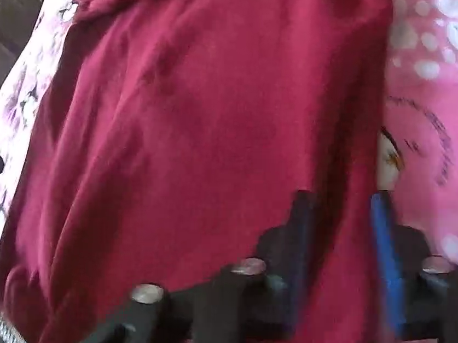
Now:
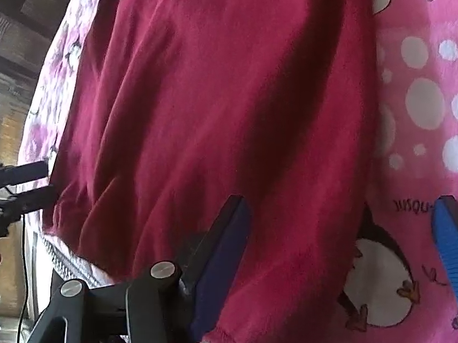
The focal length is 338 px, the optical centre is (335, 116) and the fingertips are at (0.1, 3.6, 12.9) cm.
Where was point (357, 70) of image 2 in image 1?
[358, 263]
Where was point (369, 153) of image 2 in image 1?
out of view
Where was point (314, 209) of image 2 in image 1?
out of view
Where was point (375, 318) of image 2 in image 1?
out of view
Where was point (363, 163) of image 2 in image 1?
out of view
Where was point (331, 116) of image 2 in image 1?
[329, 309]
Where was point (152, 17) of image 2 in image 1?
[116, 111]
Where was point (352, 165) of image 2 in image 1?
out of view
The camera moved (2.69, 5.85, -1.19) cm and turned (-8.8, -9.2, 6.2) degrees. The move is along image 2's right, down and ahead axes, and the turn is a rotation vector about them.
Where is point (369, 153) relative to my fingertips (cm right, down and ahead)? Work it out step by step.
In image 1: out of view, so can't triangulate
Depth by eye ≈ 13.1 cm
Right of the camera = (x - centre x) × depth / focal length = (369 - 335) × 13.1 / 338 = 1.3 cm
Down from the camera = (y - centre y) × depth / focal length = (153 - 116) × 13.1 / 338 = 1.4 cm
Offset = (right, down, depth) - fingertips = (1.3, 1.4, 13.1) - (0.1, 3.6, 12.9) = (1.2, -2.2, 0.2) cm
Would closing now pinch that exact spot? no
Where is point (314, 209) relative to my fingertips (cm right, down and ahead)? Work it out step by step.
In image 1: out of view, so can't triangulate
Depth by eye ≈ 13.1 cm
Right of the camera = (x - centre x) × depth / focal length = (314 - 335) × 13.1 / 338 = -0.8 cm
Down from the camera = (y - centre y) × depth / focal length = (209 - 116) × 13.1 / 338 = 3.6 cm
Offset = (right, down, depth) - fingertips = (-0.8, 3.6, 13.1) - (0.1, 3.6, 12.9) = (-0.9, 0.0, 0.2) cm
Would closing now pinch that exact spot? yes
